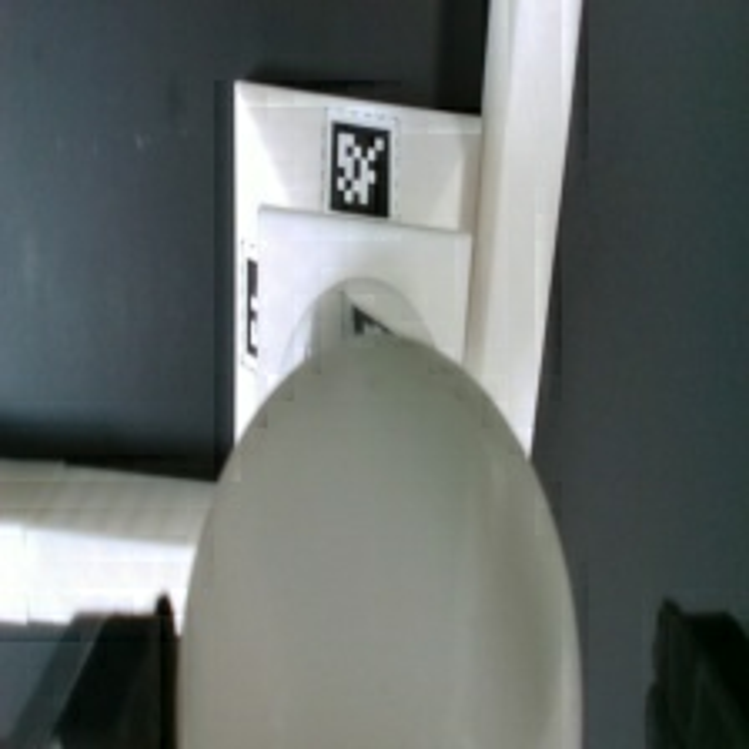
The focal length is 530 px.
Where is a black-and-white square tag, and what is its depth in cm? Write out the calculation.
Pixel: (359, 155)
Edges: (332, 168), (389, 168)
Apparent size = 389 - 332 = 57 px
Physical size ~ 1.9 cm
Distance = focal length * physical size / apparent size = 530 * 1.9 / 57 = 17.7 cm
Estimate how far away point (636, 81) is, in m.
0.196
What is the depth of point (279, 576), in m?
0.069
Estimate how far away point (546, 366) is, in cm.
21.2
